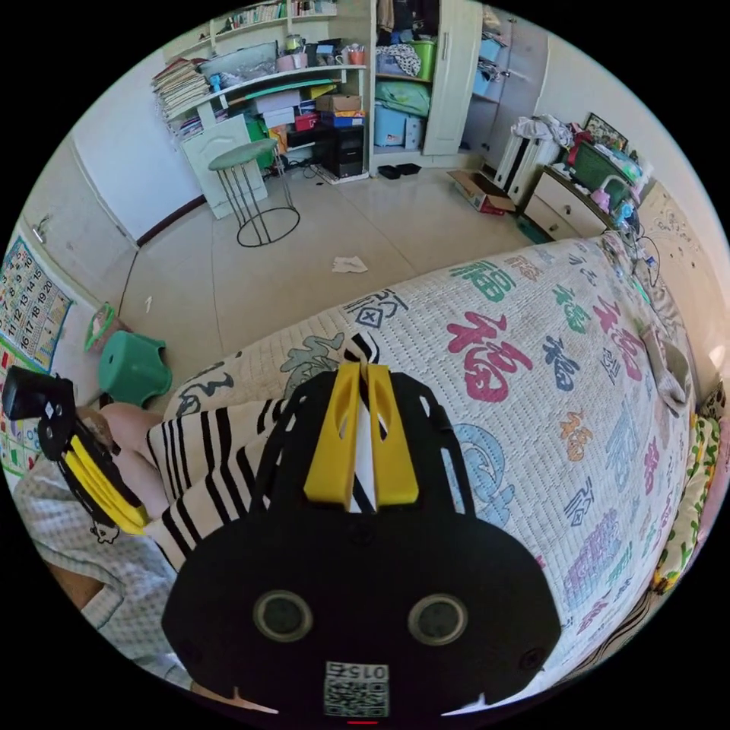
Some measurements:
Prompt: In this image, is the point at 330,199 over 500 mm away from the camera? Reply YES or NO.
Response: YES

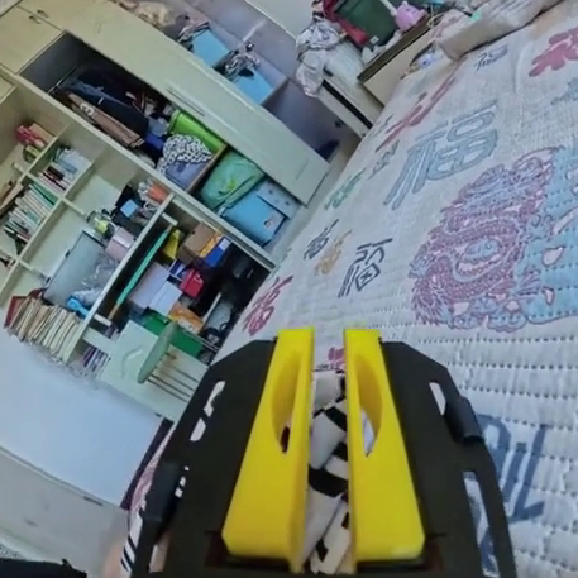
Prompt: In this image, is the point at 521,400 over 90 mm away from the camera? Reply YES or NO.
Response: YES

